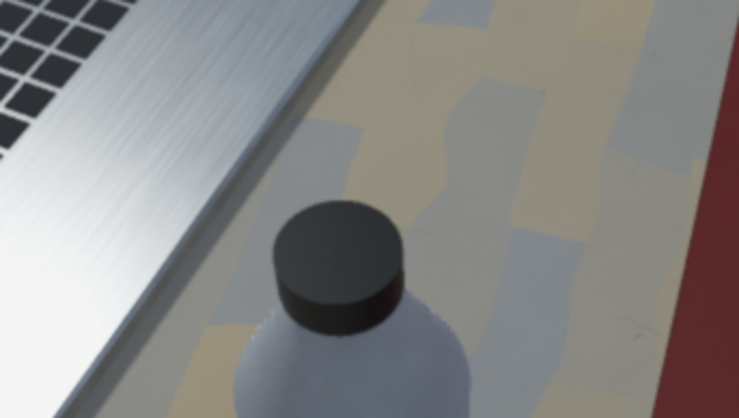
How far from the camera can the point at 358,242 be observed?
0.320 m

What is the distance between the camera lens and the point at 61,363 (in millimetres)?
512

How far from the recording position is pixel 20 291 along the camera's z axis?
1.751 ft

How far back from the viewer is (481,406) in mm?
506

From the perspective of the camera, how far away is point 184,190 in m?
0.562

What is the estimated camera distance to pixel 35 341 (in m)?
0.519

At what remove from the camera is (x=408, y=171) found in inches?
22.77

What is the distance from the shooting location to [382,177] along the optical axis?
1.892 ft
